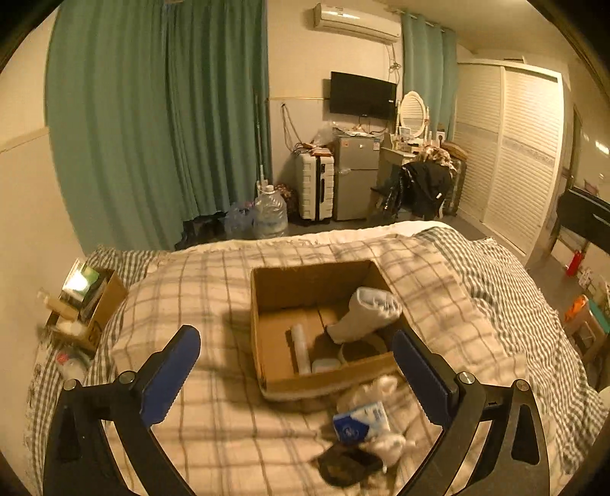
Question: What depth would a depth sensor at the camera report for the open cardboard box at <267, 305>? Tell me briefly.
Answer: Roughly 0.425 m.

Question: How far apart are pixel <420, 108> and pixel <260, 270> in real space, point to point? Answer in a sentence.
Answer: It's about 2.660 m.

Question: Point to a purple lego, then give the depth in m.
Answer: There isn't a purple lego in this view.

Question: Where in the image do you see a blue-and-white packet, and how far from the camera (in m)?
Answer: <362, 422>, 0.258 m

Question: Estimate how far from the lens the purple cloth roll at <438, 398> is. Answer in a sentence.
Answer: I don't see any purple cloth roll in this image.

